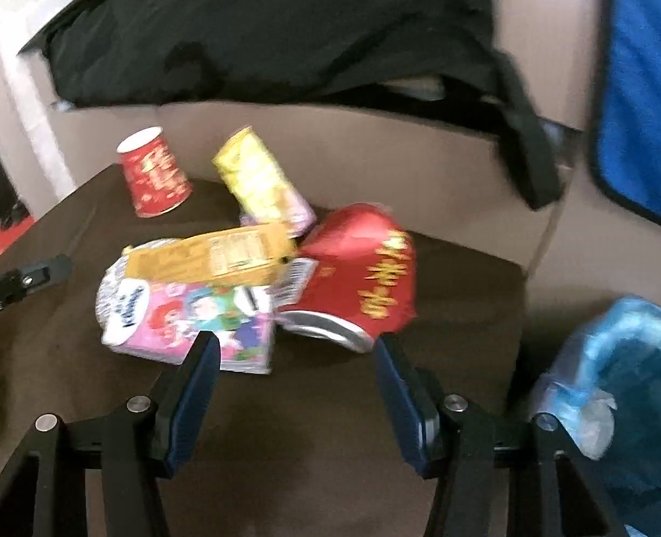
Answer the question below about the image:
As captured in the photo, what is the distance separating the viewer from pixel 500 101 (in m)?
0.17

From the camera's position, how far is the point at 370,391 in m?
0.19

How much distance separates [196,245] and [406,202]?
182 mm

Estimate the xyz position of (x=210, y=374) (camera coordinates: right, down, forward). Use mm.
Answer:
(-38, 35, 98)

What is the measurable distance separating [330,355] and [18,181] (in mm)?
818

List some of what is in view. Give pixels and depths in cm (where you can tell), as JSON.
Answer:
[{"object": "blue-lined trash bin", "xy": [643, 383]}, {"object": "crushed red drink can", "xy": [363, 275], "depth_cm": 19.9}]

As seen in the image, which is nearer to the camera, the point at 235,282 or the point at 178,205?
the point at 235,282

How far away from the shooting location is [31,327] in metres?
0.22

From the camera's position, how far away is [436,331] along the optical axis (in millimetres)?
221

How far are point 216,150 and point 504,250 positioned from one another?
1.025 ft

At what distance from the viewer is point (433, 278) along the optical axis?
0.25 meters

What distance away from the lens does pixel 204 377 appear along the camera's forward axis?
0.09 meters

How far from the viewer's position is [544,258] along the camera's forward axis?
24.3 centimetres

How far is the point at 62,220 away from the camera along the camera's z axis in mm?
338

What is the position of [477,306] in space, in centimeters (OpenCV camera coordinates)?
(11.2, 3.0, 23.4)

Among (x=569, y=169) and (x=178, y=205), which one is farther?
(x=178, y=205)

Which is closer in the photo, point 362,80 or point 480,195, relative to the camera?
point 362,80
